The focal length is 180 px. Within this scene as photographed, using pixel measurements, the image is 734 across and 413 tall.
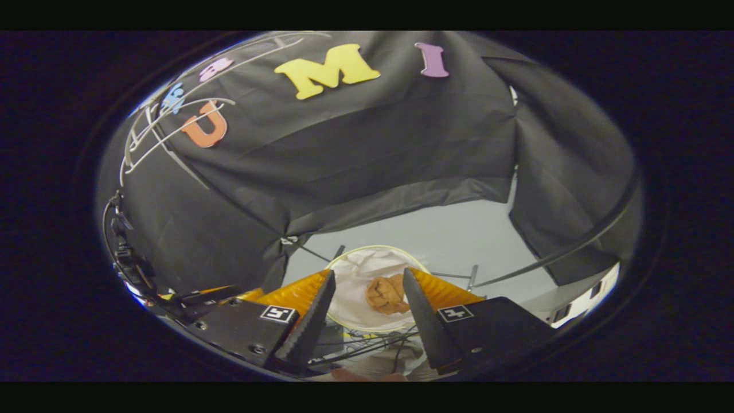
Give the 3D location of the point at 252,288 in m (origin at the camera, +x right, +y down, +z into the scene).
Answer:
(-0.896, 0.601, 1.010)

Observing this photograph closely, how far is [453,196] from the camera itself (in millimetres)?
975

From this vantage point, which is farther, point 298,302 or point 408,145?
point 408,145

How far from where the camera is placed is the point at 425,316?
0.084 m

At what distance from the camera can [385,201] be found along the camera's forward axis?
3.637ft

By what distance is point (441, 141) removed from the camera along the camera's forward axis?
72.3 centimetres

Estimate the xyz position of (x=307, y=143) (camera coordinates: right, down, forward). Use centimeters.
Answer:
(-28.7, -41.7, 71.1)

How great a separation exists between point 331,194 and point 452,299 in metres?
1.006

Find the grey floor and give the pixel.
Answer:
(453, 244)

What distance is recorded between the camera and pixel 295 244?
45.01 inches

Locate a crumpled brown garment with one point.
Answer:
(387,293)

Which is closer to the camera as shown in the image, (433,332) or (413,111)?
(433,332)

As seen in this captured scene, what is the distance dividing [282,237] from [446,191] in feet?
3.595

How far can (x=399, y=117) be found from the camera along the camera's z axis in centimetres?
62.5

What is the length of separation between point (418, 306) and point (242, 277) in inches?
52.24

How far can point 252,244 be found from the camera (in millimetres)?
902

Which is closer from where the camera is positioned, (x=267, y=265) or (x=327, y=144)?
(x=327, y=144)

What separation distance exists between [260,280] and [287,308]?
1358mm

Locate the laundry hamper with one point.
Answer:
[350,269]

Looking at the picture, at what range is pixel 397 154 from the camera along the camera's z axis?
813 millimetres
